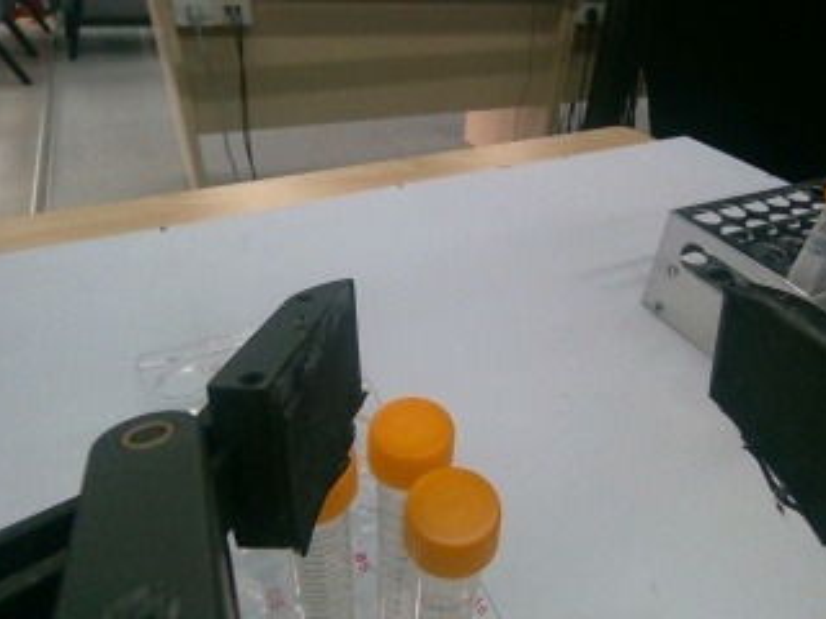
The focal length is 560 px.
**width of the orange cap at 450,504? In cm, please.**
Around 2.0 cm across.

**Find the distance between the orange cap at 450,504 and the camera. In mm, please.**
118 mm or so.

